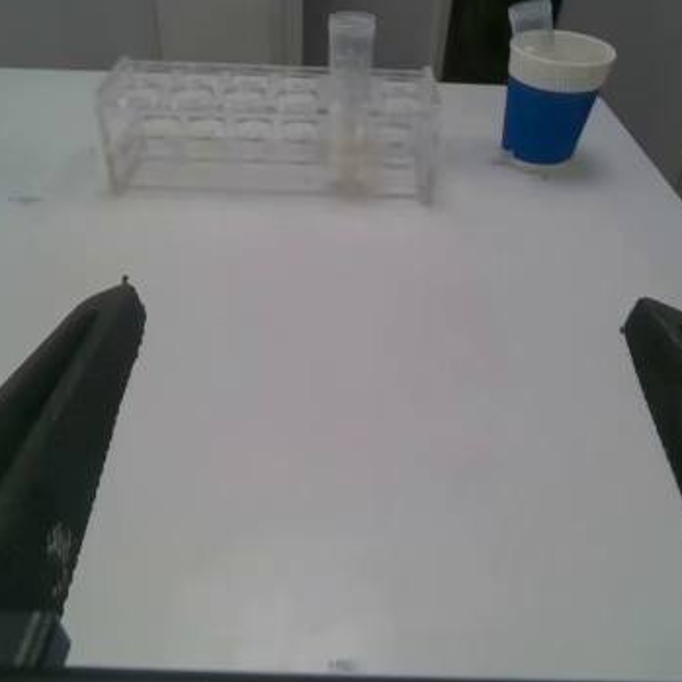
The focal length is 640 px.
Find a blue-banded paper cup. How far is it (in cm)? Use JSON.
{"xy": [559, 73], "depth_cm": 45.5}
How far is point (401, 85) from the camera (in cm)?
48.2
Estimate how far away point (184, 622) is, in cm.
24.3
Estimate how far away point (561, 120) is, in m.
0.481
